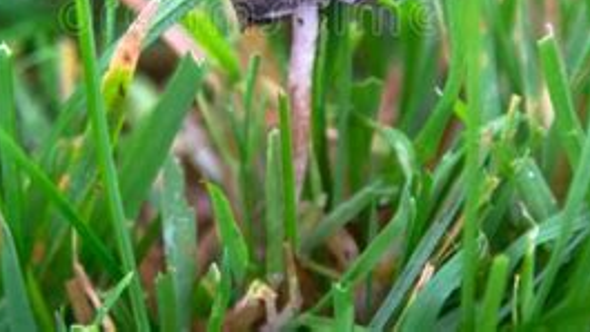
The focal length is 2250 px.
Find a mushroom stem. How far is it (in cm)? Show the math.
Location: (301, 88)
Opposite edges: (297, 199), (306, 5)
Size in the image = √((306 − 297)² + (199 − 5)²) = 194 px
Actual size ≈ 1.8 cm
Depth = focal length × actual size / size in the image = 2250 × 1.8 / 194 = 20.9 cm
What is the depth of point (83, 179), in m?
0.21
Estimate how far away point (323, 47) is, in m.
0.21
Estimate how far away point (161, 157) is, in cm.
20.7
